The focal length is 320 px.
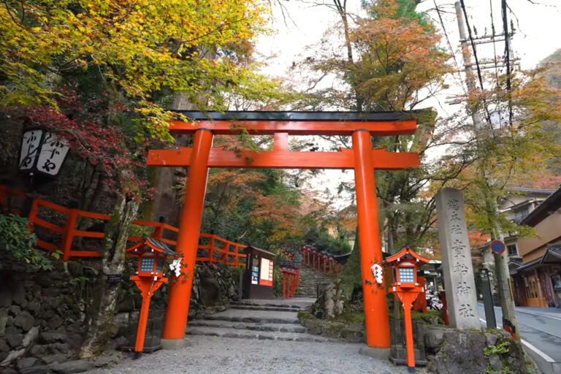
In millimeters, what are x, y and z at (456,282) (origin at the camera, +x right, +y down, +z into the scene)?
(3614, 1961, 6520)

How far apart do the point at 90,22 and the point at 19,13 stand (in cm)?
309

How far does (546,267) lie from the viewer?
19.6 meters

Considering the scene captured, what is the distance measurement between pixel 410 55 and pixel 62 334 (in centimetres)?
982

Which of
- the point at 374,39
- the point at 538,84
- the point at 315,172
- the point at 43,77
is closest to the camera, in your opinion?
the point at 43,77

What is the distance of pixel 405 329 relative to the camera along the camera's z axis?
5.77 m

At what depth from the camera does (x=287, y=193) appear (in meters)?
19.7

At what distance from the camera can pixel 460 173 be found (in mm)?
9078

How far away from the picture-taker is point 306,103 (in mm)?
9250

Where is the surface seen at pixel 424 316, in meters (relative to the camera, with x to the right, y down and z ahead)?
(3.62, 3.27, 7.98)

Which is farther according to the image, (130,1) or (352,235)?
(352,235)

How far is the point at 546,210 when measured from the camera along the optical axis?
17.1 metres

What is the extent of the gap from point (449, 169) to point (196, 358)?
7600mm

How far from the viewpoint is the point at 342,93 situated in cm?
1028

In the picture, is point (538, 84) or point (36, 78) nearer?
point (36, 78)

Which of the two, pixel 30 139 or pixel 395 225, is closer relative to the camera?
pixel 30 139

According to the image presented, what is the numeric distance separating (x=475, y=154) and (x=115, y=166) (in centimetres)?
789

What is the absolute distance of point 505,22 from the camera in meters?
3.96

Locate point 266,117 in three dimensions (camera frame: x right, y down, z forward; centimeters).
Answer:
(-38, -182, 837)

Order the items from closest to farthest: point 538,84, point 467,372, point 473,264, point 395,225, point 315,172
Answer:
1. point 467,372
2. point 538,84
3. point 395,225
4. point 315,172
5. point 473,264

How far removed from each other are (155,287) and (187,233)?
151 cm

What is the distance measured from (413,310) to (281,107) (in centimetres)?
875

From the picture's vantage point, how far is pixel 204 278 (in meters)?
10.9
